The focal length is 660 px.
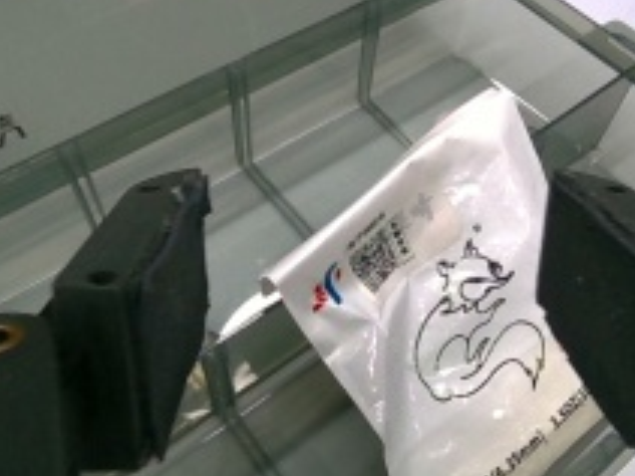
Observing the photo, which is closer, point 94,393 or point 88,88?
point 94,393

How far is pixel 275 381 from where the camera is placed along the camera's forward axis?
0.166 m

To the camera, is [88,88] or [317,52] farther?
[88,88]

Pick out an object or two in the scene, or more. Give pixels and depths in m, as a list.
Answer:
- white foil packet (440,311): 0.145 m

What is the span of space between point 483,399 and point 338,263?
0.154 feet

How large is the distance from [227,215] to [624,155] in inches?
4.88

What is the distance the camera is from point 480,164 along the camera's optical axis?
15.1 centimetres

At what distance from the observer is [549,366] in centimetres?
15.3

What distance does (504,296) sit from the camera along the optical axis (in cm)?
15.0

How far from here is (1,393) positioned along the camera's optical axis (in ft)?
0.215

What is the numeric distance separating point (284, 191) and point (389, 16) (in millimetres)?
64

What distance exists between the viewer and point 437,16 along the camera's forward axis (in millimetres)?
220

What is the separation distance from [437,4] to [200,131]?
0.299 ft

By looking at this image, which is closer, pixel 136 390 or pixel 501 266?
pixel 136 390

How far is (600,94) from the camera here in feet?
0.570

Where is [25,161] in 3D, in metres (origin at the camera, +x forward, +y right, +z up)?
(0.156, -0.069, 0.018)

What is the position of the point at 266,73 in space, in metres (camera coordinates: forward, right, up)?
(0.186, -0.015, 0.047)

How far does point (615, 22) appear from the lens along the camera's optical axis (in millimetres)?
199
